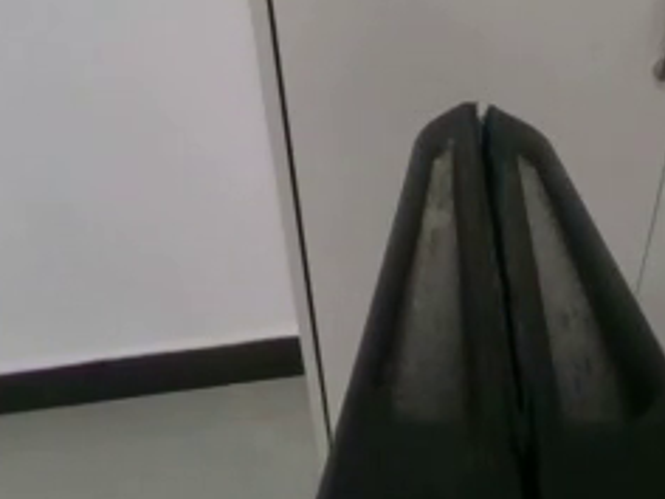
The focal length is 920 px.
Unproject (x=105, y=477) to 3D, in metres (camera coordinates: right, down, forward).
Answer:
(-0.260, 0.262, 1.114)

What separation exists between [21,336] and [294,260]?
58.8 cm

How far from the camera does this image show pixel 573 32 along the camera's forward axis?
0.52 m

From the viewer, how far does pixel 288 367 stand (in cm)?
117.0

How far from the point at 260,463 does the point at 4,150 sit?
1.528 ft

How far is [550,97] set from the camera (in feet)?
1.80

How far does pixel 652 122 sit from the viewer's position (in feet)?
1.90

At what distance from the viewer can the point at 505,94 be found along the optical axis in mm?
543

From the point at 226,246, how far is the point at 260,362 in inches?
7.88

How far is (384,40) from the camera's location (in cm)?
50.3

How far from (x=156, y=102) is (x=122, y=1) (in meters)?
0.11

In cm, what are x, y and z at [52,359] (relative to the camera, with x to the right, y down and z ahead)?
(-32.6, 12.7, 112.2)

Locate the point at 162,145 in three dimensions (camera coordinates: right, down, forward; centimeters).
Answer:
(-16.5, -10.3, 91.2)

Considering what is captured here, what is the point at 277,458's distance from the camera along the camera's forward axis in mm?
1118

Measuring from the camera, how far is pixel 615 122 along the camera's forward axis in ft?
1.88

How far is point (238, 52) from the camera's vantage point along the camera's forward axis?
32.89 inches
